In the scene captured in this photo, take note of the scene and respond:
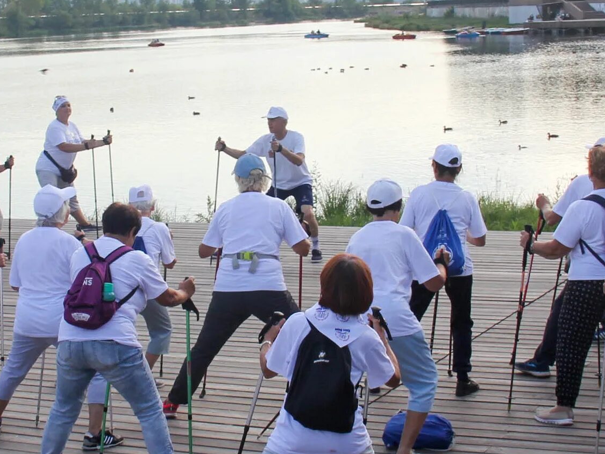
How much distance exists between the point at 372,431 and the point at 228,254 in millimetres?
1576

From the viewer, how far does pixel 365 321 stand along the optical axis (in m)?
5.14

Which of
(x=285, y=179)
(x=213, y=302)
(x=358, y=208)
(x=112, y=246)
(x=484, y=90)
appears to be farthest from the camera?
(x=484, y=90)

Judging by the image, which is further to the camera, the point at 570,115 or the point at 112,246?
the point at 570,115

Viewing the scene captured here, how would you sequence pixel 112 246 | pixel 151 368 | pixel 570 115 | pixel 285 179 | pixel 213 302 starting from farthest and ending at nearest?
pixel 570 115, pixel 285 179, pixel 151 368, pixel 213 302, pixel 112 246

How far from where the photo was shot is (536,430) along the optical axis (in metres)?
7.53

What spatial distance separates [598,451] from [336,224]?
10607 mm

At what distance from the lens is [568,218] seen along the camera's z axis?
7311 mm

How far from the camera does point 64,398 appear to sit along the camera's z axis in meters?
6.27

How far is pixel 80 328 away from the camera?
6.10 metres

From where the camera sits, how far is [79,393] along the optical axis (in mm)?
6303

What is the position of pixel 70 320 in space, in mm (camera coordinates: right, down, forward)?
(-1308, 528, 6067)

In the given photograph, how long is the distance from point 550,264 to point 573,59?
55.3 meters

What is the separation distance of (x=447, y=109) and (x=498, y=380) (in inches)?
1355

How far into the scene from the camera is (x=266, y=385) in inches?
346

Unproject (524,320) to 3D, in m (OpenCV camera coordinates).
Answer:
(2.03, 0.86, 10.32)

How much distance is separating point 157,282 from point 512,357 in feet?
10.9

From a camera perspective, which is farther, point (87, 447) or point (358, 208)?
point (358, 208)

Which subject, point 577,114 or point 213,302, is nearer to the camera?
point 213,302

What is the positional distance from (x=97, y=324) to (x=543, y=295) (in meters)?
6.21

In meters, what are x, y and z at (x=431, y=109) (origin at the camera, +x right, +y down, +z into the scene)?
(4.93, -4.56, 42.55)

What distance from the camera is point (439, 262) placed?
303 inches

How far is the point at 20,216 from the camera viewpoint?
2329 centimetres
